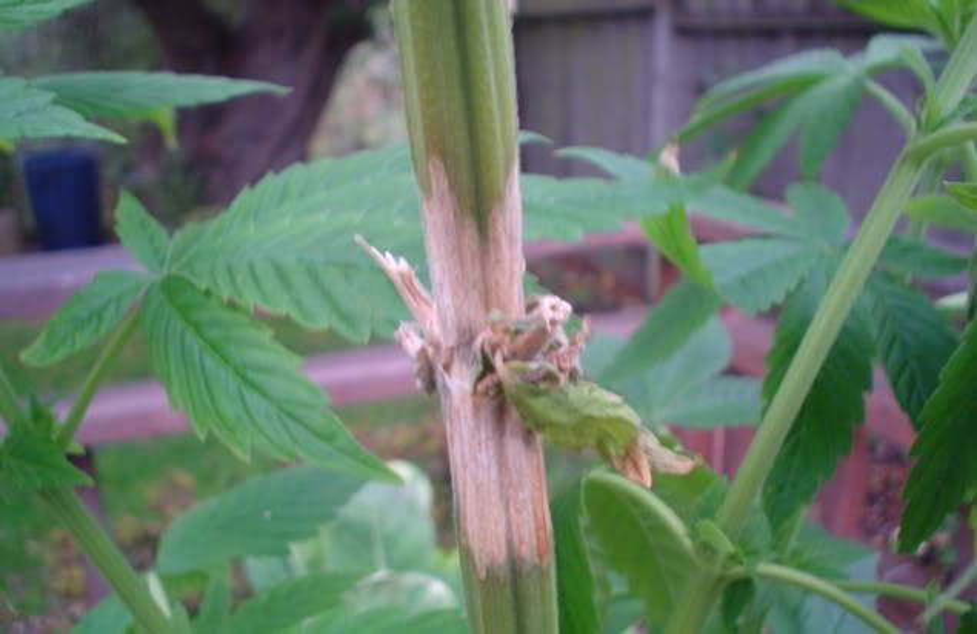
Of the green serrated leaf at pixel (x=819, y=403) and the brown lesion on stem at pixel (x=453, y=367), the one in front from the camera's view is the brown lesion on stem.
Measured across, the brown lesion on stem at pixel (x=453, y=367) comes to 2.5 centimeters.
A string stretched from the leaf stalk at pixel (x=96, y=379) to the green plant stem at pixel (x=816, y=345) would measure 19.6 centimeters.
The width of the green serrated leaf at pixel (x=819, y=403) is 2.8 centimeters.
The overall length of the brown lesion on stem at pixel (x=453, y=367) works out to 8.4 centimeters.
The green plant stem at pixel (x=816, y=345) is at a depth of 35.0 centimeters.
